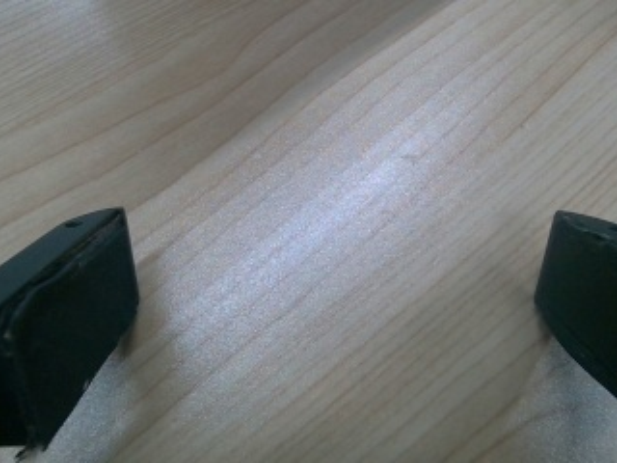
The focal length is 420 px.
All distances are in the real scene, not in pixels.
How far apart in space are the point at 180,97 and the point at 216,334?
6.9cm

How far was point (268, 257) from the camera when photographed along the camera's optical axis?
0.10 meters

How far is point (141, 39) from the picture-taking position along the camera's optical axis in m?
0.13

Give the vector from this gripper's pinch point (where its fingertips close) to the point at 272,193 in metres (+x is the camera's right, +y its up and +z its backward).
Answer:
(-0.020, 0.016, 0.004)

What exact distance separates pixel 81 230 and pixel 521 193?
10.4 centimetres

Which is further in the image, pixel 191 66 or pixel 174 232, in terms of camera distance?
pixel 191 66

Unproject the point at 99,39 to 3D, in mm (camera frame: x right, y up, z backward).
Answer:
(-64, 59, -127)

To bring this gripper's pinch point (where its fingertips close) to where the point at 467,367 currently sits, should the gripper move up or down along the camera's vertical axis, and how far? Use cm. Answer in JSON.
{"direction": "down", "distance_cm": 2.4}

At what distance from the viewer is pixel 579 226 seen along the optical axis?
0.253 ft

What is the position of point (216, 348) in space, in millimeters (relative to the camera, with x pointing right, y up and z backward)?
(-20, -26, -93)

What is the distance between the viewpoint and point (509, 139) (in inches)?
4.60

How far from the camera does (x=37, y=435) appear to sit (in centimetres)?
6.1

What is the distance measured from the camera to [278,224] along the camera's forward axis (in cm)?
10.5

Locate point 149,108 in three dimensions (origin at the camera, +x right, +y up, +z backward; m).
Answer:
(-0.045, 0.035, -0.118)

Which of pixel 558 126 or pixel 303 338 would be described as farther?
pixel 558 126

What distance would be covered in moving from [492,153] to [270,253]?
6.7 cm

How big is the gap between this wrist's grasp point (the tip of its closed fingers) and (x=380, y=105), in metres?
0.04

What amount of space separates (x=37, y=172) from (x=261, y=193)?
2.34 inches

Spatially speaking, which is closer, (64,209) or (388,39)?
(64,209)

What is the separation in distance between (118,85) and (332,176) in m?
0.07

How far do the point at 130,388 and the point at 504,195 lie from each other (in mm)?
102

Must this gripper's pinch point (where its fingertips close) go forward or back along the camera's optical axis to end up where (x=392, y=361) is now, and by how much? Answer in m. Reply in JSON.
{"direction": "back", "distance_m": 0.020}

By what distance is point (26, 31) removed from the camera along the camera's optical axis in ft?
0.42

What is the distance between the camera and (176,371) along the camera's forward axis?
9.1 cm

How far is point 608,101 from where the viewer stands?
0.12 m
